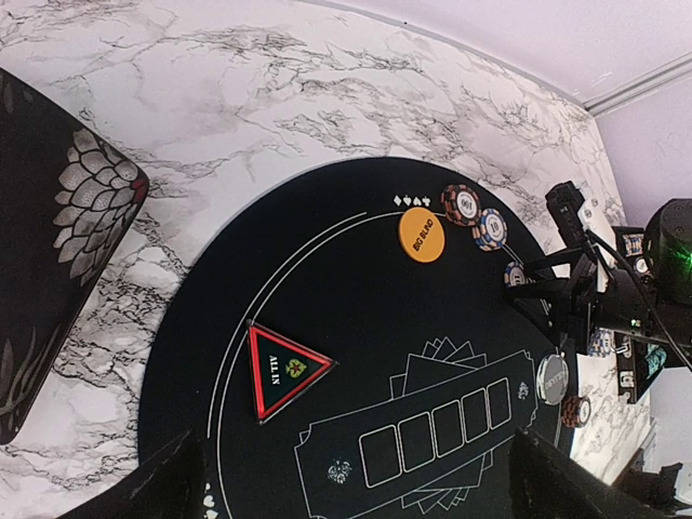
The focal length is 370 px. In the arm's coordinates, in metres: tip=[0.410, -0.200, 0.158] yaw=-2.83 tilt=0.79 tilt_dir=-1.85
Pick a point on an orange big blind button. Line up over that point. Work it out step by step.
Orange big blind button: at (422, 235)
Where the gripper would land: (245, 391)
Error right in the picture ≈ 0.147 m
Error up in the picture ≈ 0.121 m
Picture right, in the arm's axes = (cos(yaw), sin(yaw)) = (cos(-2.83), sin(-2.83)) = (-0.952, -0.307)
Picture up, in the arm's axes = (-sin(yaw), cos(yaw)) = (0.307, -0.952)
Move = error right × picture right + error up × picture up = 0.147 × (-0.952, -0.307) + 0.121 × (0.307, -0.952) = (-0.103, -0.160) m
Target = tip + move = (0.410, -0.200) + (-0.103, -0.160) = (0.307, -0.360) m
Distance to move = √((-0.103)² + (-0.160)²) = 0.190 m
Already lined up (within 0.02 m)? 0.190 ≥ 0.02, so no
